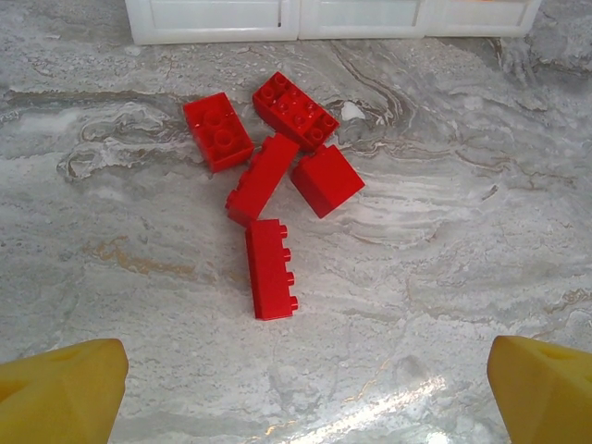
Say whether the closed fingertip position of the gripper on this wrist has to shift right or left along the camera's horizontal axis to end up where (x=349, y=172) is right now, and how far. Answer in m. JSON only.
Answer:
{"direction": "right", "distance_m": 0.034}

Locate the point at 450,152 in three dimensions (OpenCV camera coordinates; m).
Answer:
(0.138, -0.064, 0.331)

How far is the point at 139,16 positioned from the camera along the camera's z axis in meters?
0.235

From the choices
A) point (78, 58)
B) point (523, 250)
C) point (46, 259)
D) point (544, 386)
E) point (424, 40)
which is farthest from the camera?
point (424, 40)

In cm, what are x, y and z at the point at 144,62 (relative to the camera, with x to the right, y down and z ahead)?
(-11.9, -12.2, 27.4)

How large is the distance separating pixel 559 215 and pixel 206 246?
33.0cm

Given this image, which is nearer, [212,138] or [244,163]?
[212,138]

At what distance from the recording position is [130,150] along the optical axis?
25.6 cm

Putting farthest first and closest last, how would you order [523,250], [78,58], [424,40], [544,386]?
[424,40] > [523,250] > [78,58] > [544,386]

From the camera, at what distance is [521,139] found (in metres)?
0.358

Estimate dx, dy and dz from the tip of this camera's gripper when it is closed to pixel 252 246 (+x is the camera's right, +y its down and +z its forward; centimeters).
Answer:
(-3.3, -1.9, 14.4)

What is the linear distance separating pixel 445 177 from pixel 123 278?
0.271 metres

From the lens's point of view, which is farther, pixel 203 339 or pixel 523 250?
pixel 523 250

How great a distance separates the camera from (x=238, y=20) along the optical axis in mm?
259

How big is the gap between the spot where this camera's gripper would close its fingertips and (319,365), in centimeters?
17.6

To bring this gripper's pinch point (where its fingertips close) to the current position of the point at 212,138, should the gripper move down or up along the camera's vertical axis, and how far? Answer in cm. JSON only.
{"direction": "up", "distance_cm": 9.4}

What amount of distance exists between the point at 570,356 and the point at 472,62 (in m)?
0.366

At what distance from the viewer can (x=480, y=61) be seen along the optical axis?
0.368 metres

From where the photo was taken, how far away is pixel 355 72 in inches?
12.74

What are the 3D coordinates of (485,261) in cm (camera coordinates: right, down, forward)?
(16.0, 3.4, 31.3)

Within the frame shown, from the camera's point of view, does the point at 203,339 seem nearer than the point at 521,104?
Yes

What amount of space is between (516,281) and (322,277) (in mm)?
180

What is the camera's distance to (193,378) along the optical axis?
0.233 metres

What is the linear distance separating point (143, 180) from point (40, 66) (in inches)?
4.32

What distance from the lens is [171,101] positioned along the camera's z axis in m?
0.272

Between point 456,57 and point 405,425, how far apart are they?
1.109ft

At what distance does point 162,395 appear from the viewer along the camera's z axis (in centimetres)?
22.6
